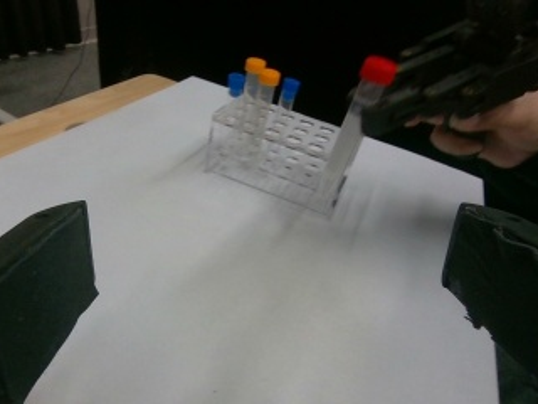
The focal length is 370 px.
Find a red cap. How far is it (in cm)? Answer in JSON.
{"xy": [379, 71], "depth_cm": 23.9}
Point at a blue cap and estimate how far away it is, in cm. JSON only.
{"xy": [237, 79], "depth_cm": 36.6}
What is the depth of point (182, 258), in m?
0.321
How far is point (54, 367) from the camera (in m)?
0.232
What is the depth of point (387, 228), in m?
0.401
